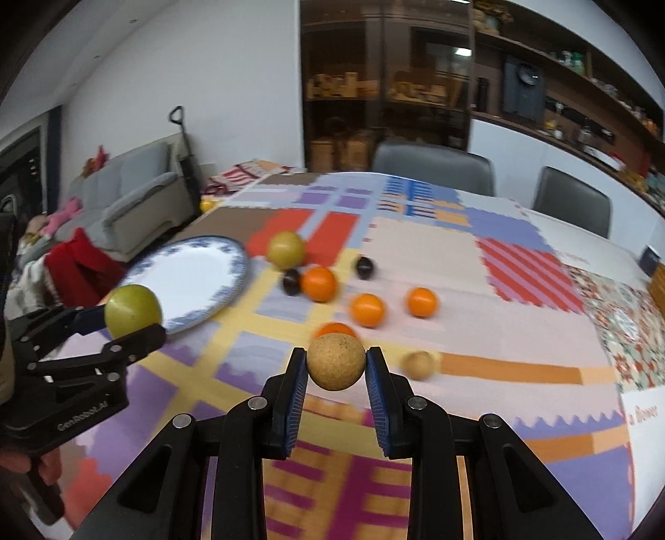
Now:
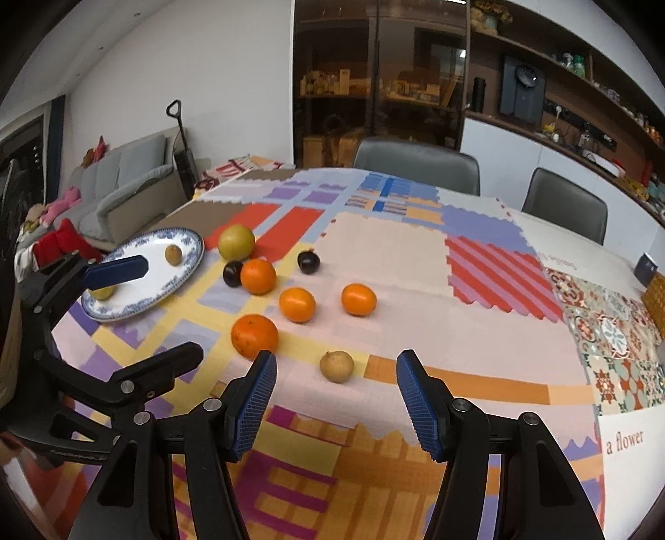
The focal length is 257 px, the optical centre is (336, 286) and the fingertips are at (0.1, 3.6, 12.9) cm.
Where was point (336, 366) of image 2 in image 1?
[422, 365]
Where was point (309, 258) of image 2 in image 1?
[365, 264]
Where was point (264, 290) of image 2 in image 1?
[328, 298]
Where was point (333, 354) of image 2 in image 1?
[417, 354]
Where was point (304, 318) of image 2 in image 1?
[375, 323]
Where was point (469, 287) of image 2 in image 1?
[506, 285]
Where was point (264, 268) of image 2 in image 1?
[327, 275]
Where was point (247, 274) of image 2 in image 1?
[310, 282]
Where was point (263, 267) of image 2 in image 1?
[326, 274]
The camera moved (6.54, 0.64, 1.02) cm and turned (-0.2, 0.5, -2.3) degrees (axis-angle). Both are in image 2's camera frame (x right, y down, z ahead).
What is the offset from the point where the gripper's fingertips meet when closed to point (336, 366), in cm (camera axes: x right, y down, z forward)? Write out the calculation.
In image 1: (422, 365)
Lens distortion: too large to triangulate
Depth by eye ≈ 18.6 cm
Right of the camera ≈ 0.0 cm
Down from the camera ≈ 6.0 cm
From the fingertips = (right, down, depth) - fingertips = (0.0, 6.0, 18.6) - (0.1, 3.6, 12.9) = (-0.1, 2.4, 5.7) cm
Between the fingers? no
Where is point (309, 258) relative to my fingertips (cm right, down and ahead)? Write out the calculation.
In image 1: (365, 264)
Lens distortion: small
Without the rotation = (365, 264) rotated by (0.2, -0.5, 2.3) degrees = (364, 264)
Parallax in x = 364 - 309 = 55 px
Pixels from centre = 364 - 336 = 28 px
Depth = (focal length × move right - pixels from centre × move ahead) / parallax = (257 × 6.54 - 28 × 1.02) / 55 = (1680.78 - 28.56) / 55 = 1652.22 / 55 = 30.0 cm
Right of the camera ≈ -3.3 cm
Down from the camera ≈ -3.3 cm
From the fingertips = (right, down, depth) - fingertips = (-3.3, -3.3, 30.0) - (0.1, 3.6, 12.9) = (-3.4, -6.9, 17.1) cm
Between the fingers? no
